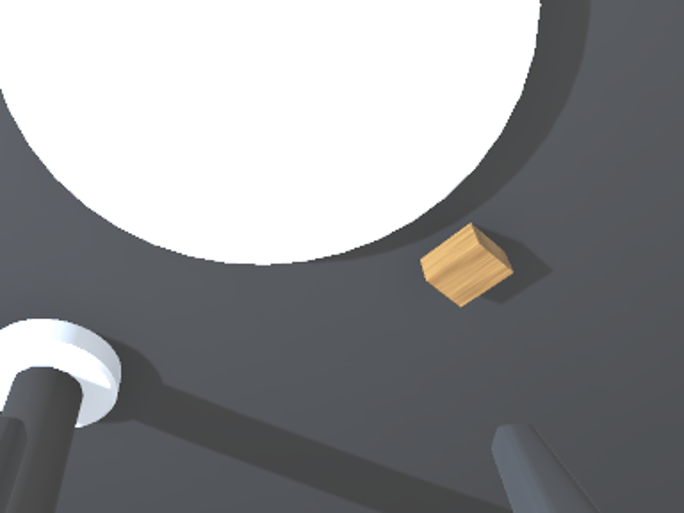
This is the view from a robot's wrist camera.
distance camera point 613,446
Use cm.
55.5 cm.
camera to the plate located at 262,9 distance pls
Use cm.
Depth: 30.6 cm.
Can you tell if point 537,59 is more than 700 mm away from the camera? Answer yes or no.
no
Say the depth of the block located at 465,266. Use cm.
The block located at 465,266 sits about 40.1 cm away.
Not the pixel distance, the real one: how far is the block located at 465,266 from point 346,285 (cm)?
Straight line: 7.2 cm.
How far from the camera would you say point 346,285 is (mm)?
427 mm.
